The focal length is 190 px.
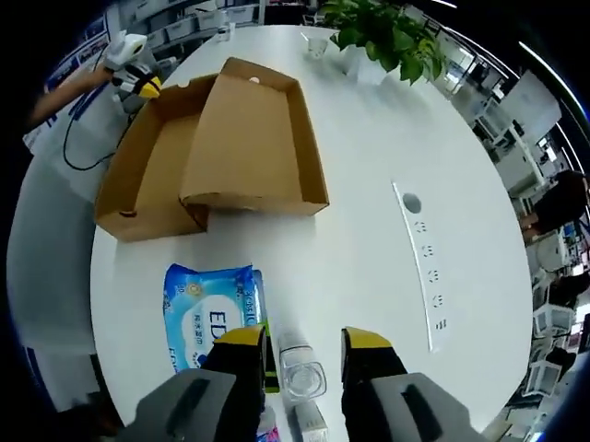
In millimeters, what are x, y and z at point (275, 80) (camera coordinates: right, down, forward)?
(-57, -313, 294)

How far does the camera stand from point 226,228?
0.809ft

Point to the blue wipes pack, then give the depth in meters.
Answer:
(210, 313), 0.178 meters

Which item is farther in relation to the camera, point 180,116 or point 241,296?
point 180,116

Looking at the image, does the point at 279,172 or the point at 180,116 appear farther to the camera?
the point at 180,116

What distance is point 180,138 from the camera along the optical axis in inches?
11.29

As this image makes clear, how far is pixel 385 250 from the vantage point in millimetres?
266

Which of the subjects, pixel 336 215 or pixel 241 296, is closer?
pixel 241 296

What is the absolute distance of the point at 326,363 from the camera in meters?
0.21

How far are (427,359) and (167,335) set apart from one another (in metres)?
0.37

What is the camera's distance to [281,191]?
241 millimetres

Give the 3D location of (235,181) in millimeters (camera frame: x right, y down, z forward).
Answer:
(-75, -61, 202)

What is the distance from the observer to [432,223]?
11.61 inches

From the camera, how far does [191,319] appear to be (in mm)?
173

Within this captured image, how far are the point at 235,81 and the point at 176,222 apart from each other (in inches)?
10.81

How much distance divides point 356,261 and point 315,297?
74mm

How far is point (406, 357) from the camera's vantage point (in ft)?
0.71

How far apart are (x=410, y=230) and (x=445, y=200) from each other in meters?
0.14

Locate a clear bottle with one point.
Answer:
(300, 369)
